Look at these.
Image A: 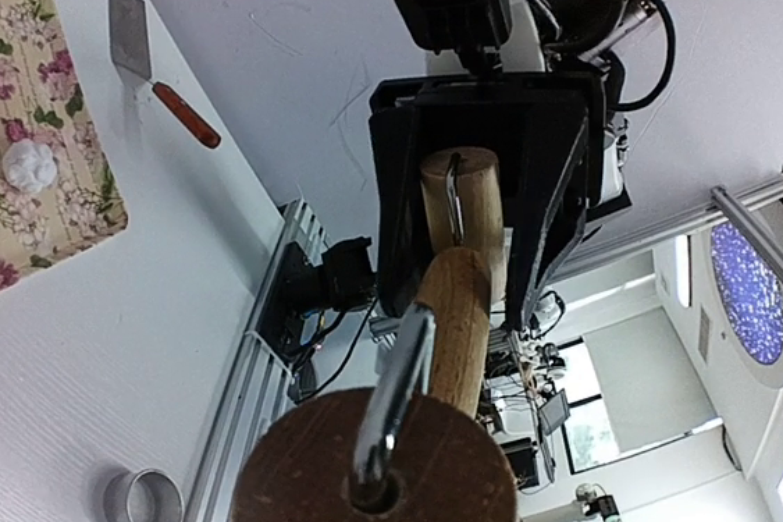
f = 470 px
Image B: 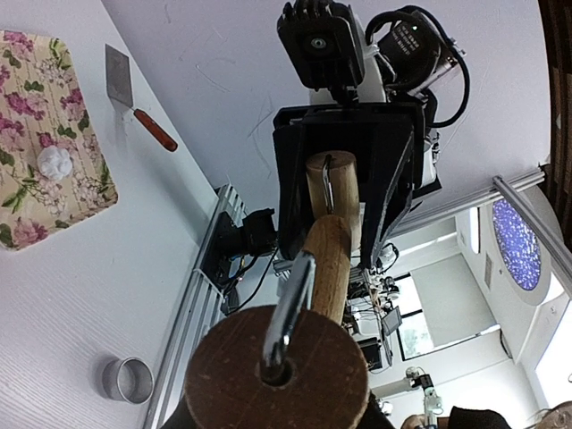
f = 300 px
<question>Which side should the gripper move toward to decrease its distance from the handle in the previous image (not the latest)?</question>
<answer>left</answer>
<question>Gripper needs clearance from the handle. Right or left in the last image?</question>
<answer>right</answer>
